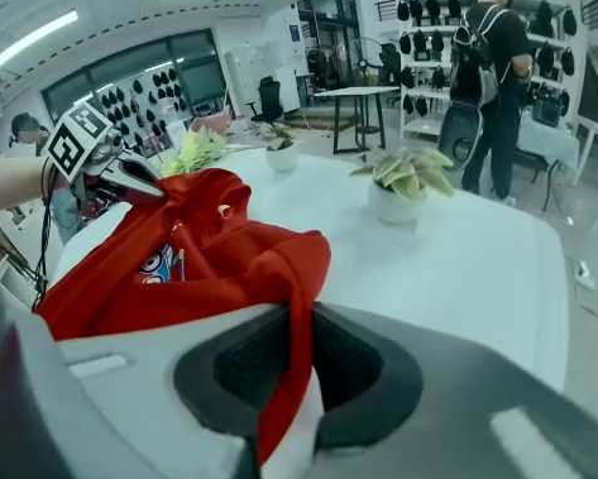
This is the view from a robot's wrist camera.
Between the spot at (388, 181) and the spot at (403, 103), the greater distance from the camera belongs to the spot at (403, 103).
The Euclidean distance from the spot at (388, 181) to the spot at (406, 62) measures 2.8m.
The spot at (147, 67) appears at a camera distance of 2.2m.
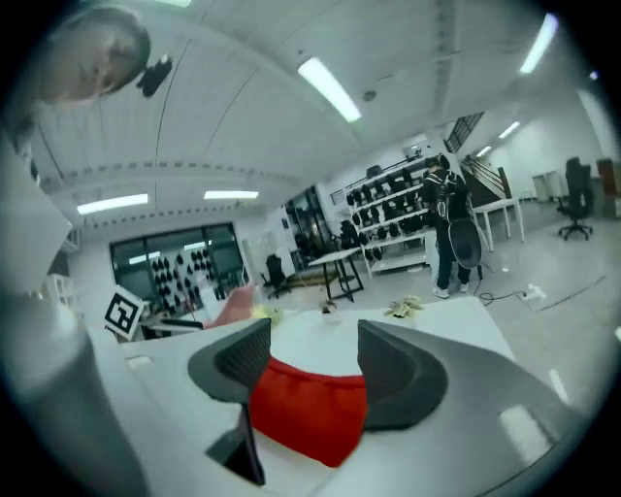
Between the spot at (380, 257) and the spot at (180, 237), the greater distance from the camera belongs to the spot at (180, 237).
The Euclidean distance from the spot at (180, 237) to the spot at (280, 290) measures 3.4m.
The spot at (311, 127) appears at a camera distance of 2.1m.
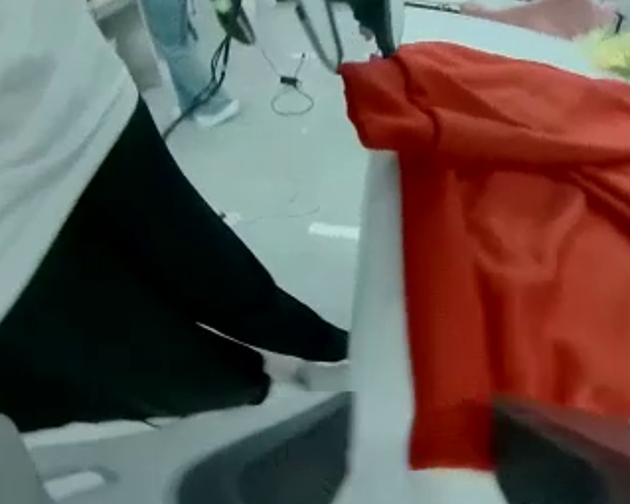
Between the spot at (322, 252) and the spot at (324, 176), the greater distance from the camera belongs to the spot at (324, 176).
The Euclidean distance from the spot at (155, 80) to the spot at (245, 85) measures 1.0m.
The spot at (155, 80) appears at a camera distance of 2.4m.
